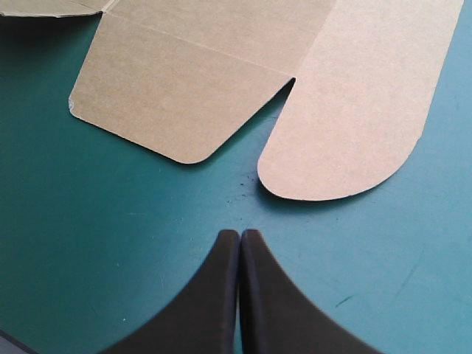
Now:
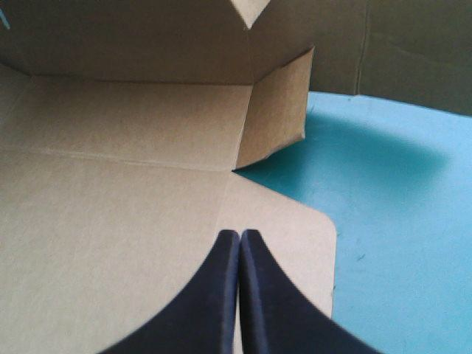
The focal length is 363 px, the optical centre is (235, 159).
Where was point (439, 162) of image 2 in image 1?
out of view
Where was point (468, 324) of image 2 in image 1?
out of view
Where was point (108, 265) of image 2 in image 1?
[114, 109]
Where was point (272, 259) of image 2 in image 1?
on the gripper
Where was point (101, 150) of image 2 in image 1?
out of view
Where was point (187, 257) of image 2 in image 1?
[203, 120]
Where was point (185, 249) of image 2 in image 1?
[202, 113]
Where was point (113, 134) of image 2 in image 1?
out of view
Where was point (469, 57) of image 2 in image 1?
out of view
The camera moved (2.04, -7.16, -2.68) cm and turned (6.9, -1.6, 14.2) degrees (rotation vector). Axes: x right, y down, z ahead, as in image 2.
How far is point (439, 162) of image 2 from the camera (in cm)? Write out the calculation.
Same point in image 1: out of view, so can't triangulate
Depth by eye ≈ 31.3 cm
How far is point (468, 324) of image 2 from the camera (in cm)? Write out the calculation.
Same point in image 1: out of view, so can't triangulate
Depth by eye ≈ 24.8 cm
